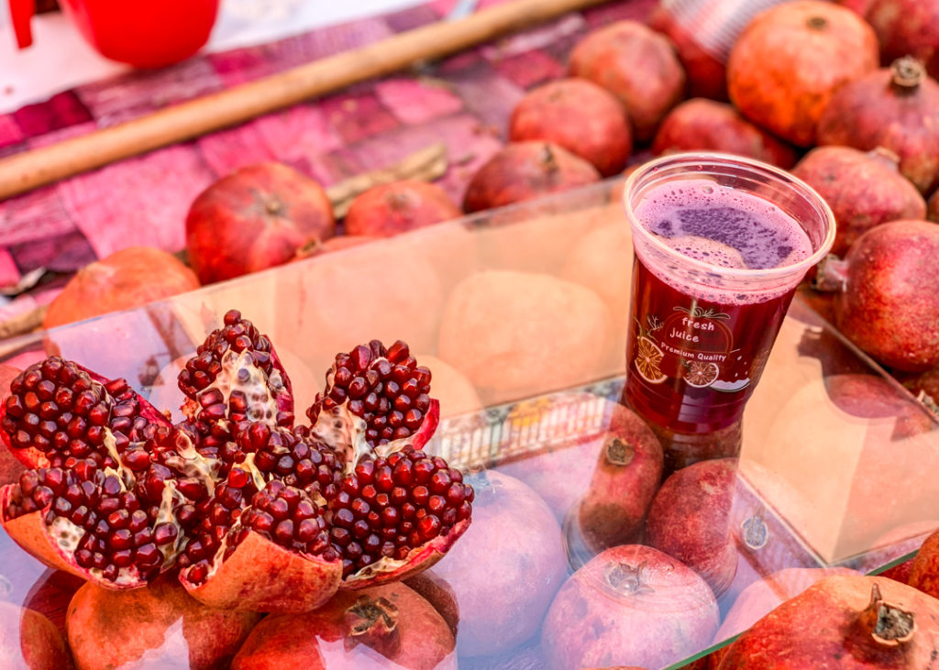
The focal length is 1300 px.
**Measure the clear plastic cup rim for me, longest side.**
0.10 metres

**Give the true size of the cup of pomegranate juice along its longest axis.**
0.12 metres

**Give an estimate of the distance between the clear plastic cup rim at pixel (752, 166) and the pomegranate at pixel (503, 565).**
0.22 metres

